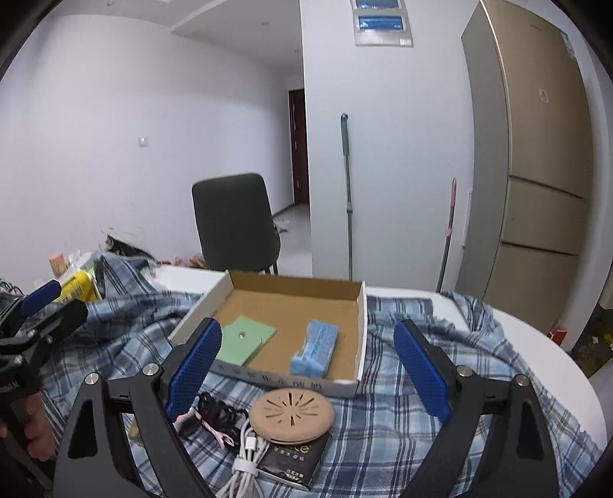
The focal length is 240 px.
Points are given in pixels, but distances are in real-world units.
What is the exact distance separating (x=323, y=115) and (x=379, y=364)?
1277mm

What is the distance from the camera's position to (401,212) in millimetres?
1222

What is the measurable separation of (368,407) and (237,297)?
282mm

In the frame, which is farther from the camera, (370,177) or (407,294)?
(370,177)

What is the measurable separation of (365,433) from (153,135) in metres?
2.147

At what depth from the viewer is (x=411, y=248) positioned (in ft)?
4.203

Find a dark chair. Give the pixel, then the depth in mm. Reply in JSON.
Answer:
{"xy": [234, 222], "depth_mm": 1069}

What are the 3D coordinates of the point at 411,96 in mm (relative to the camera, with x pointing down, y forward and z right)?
(-836, 937, 556)

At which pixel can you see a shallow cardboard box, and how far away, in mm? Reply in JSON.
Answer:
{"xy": [362, 326], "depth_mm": 283}

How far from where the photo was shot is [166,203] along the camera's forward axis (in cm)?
174.8

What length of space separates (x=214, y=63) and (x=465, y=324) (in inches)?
115.77

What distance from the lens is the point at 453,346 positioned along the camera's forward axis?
0.232 metres

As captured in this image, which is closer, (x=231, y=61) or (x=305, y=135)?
(x=231, y=61)

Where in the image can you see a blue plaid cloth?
(414,452)

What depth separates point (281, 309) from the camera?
1.214 feet

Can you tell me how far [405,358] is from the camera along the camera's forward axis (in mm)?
92

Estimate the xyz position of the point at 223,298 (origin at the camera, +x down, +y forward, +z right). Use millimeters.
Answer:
(74, 387, -142)

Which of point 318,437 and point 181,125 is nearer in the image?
point 318,437

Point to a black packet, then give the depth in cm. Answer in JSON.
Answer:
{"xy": [295, 458], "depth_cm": 14.6}

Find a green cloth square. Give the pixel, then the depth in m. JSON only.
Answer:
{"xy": [245, 339], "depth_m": 0.304}

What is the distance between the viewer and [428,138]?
100.2 cm

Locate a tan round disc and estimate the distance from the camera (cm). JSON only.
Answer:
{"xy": [291, 412], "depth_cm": 18.7}

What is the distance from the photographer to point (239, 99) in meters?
2.367
